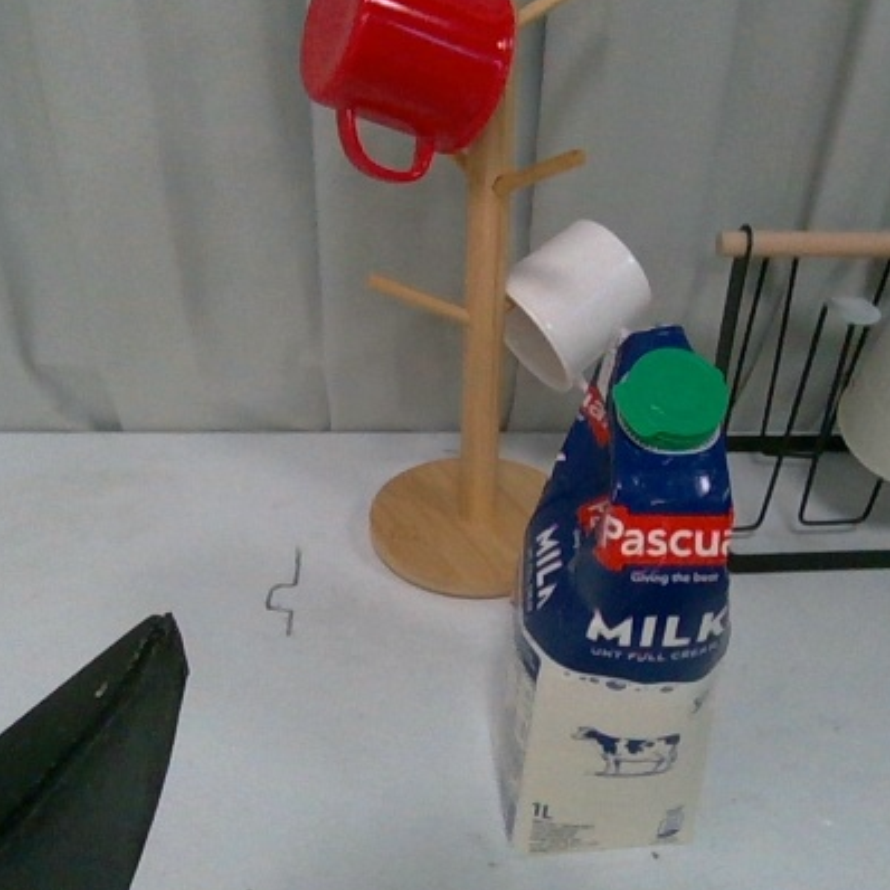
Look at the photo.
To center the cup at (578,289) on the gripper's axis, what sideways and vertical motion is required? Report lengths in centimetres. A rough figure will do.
right by 6 centimeters, then down by 10 centimeters
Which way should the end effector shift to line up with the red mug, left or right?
left
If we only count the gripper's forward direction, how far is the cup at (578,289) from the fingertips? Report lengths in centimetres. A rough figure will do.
36 centimeters
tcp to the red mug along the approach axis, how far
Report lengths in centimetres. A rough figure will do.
31 centimeters
